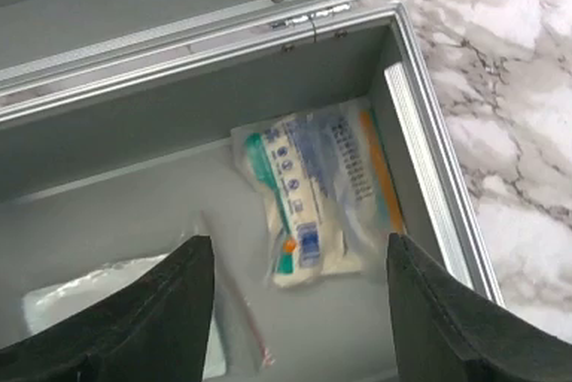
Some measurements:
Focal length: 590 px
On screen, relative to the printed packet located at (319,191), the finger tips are lower.
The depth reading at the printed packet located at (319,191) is 0.303 metres.
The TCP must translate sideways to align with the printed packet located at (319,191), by 0.005 metres to the right.
